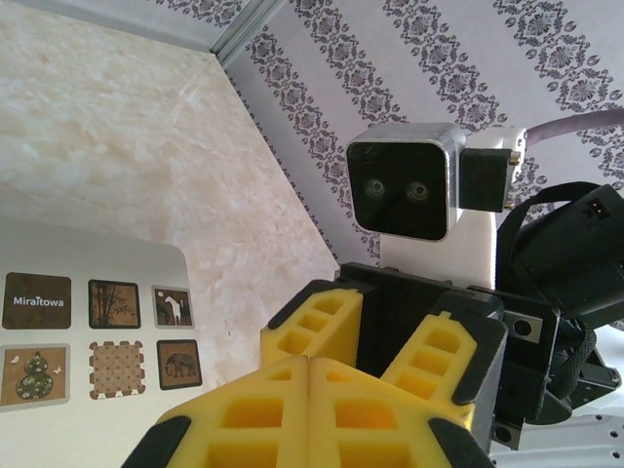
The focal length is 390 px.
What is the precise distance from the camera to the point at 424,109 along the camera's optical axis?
675mm

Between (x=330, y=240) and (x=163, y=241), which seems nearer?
(x=163, y=241)

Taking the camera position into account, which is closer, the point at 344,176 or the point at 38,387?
the point at 38,387

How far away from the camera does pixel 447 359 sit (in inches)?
4.61

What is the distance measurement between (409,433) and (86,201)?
441 millimetres

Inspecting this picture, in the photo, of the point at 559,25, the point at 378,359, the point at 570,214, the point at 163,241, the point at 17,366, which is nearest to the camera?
the point at 378,359

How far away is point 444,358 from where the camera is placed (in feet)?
0.386

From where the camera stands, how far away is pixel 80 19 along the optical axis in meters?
0.559

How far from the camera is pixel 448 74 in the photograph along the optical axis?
2.117ft

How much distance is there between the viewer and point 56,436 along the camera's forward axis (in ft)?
0.755

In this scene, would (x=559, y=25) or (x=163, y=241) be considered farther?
(x=559, y=25)

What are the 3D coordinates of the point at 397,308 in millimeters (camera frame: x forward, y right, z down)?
(166, 40, 31)

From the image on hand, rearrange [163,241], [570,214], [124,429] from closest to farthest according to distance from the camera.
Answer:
[570,214]
[124,429]
[163,241]

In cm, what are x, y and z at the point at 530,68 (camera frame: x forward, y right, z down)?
(58.7, 34.9, -26.1)

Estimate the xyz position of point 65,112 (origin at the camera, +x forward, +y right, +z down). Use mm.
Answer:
(448, -283, -147)

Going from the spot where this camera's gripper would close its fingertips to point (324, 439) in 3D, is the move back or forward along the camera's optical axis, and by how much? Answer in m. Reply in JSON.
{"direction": "back", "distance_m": 0.035}

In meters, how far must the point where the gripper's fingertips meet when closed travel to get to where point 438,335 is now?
0.057

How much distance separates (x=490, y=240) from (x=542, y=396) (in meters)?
0.063

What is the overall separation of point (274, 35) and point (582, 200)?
736 millimetres

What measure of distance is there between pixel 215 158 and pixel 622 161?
61.9 centimetres

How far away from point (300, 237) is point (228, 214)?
16.1cm

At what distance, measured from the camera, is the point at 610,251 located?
7.06 inches

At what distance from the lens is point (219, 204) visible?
0.574 m

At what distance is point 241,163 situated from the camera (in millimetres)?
669

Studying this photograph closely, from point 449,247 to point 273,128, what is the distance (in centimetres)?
71.6

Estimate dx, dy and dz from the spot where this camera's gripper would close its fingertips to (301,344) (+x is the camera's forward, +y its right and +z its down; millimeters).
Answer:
(42, -2, 4)

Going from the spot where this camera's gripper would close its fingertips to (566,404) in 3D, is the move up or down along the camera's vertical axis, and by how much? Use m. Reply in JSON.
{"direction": "down", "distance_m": 0.069}
